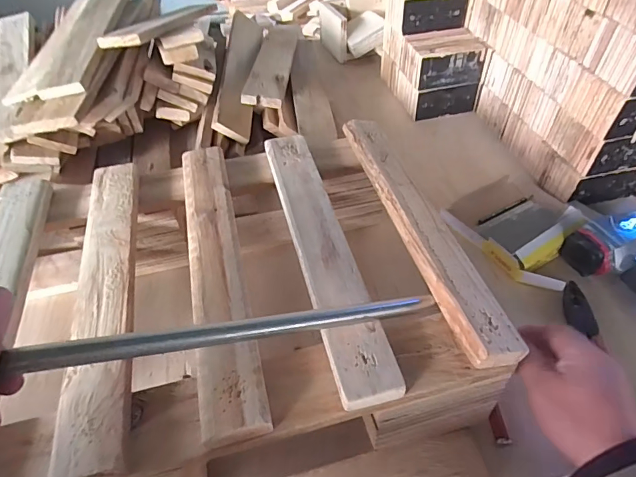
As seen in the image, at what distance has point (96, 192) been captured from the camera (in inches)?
19.69

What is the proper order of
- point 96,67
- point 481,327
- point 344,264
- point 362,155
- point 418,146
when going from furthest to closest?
point 418,146 > point 96,67 > point 362,155 > point 344,264 > point 481,327

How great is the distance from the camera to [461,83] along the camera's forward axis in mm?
790

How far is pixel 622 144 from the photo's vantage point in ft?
1.89

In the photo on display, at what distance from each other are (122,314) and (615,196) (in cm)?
67.9

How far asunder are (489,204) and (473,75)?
28.0 centimetres

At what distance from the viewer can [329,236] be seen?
434 mm

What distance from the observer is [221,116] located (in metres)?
0.69

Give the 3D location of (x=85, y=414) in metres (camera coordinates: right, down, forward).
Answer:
(-0.170, 0.129, 0.317)

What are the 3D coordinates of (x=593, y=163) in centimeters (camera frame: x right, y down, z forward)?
(37.3, -10.1, 58.8)

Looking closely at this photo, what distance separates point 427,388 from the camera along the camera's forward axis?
13.49 inches

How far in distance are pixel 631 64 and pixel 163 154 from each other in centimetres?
69.6

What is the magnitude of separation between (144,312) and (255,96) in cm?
35.2

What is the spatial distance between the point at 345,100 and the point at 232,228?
52.6 cm

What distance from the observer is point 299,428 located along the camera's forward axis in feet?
1.06

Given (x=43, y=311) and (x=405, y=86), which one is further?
(x=405, y=86)

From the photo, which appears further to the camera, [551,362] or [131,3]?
[131,3]

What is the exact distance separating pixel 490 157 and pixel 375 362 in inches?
20.99

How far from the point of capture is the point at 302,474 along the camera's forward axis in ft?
1.31

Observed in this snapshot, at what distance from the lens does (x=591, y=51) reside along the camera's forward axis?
1.818ft

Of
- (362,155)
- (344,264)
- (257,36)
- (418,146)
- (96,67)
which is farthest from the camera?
(257,36)

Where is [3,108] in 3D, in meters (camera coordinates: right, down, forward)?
(-0.452, -0.186, 0.624)

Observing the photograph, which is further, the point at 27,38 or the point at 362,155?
the point at 27,38
